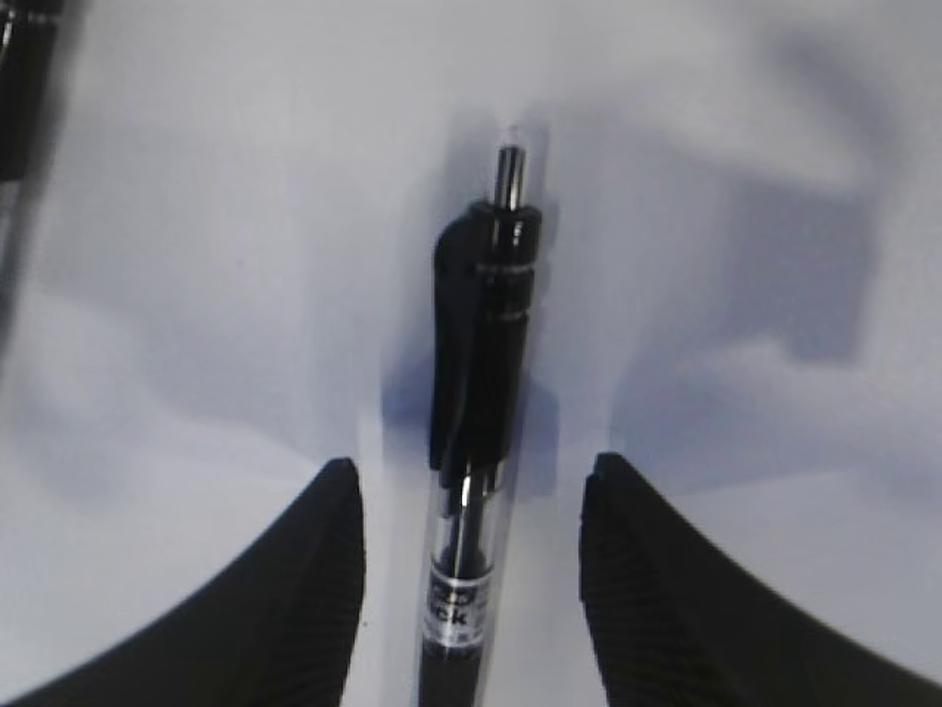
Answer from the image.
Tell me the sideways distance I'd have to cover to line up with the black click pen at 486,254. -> Relative to the jaws, the side-to-side position of the black click pen at 486,254 is 0.003 m to the right.
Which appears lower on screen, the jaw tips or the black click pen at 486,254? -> In the image, the jaw tips appear lower than the black click pen at 486,254.
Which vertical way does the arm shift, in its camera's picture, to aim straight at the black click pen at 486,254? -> In the camera picture, the vertical way to aim at the black click pen at 486,254 is up.
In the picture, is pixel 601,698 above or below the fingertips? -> Pixel 601,698 appears below the fingertips in the picture.
